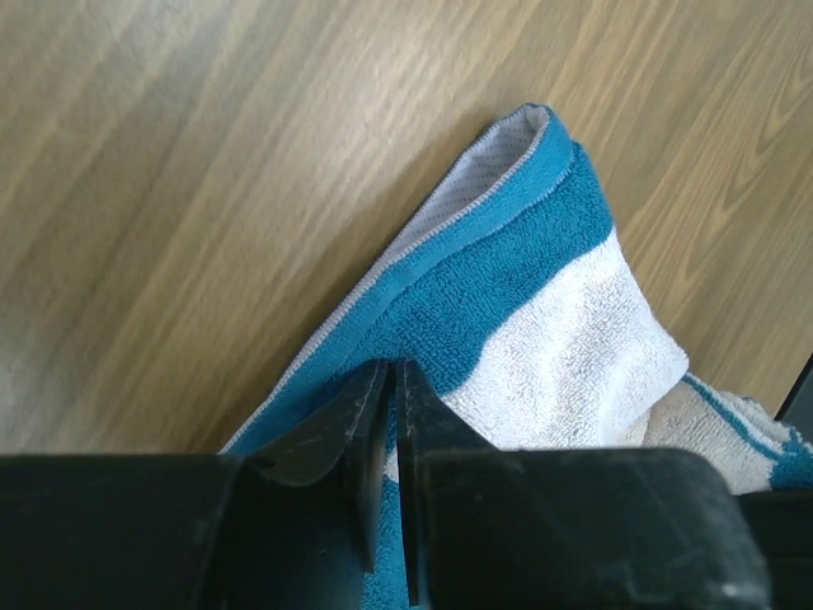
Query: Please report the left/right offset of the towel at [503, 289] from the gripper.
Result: It's 3.5 cm right.
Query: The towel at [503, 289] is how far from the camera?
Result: About 15.3 cm from the camera.
